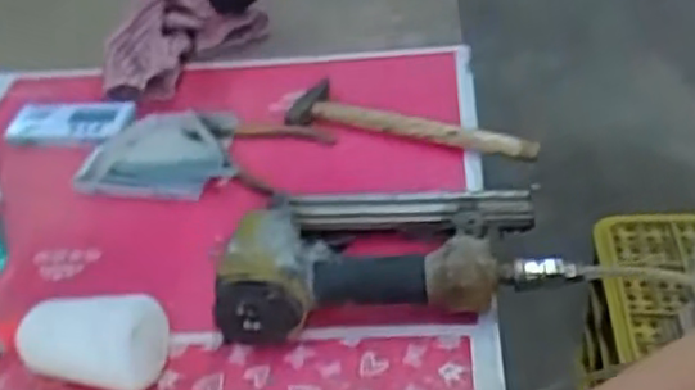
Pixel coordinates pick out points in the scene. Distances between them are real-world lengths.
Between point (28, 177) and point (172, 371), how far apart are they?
0.307 meters

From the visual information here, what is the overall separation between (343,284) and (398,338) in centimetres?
5.5

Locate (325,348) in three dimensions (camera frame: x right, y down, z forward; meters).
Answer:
(-0.016, 0.109, 0.601)

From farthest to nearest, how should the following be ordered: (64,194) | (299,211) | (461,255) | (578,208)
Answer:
(578,208) > (64,194) > (299,211) > (461,255)

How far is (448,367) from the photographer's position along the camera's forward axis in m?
0.578

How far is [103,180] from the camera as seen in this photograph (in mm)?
799

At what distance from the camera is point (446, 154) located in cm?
78.1

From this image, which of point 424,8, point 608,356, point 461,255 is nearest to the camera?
point 461,255

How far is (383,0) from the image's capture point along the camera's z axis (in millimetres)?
1111

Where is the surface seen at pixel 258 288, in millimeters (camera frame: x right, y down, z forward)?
(-60, 63, 571)

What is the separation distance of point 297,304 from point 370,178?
0.261 m

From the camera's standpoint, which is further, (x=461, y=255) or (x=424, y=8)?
(x=424, y=8)

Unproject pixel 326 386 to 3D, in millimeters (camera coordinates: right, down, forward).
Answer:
(-14, 130, 574)

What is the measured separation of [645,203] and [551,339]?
0.442 m

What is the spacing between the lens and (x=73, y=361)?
580 millimetres

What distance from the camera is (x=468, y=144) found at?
2.519 feet

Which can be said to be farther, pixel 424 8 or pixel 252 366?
pixel 424 8

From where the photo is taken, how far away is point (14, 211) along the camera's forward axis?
30.69 inches

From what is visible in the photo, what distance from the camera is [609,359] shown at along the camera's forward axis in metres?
1.212

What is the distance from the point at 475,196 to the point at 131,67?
453mm

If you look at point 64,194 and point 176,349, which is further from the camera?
point 64,194

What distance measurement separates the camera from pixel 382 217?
68.0cm

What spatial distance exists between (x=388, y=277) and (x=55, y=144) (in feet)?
1.353
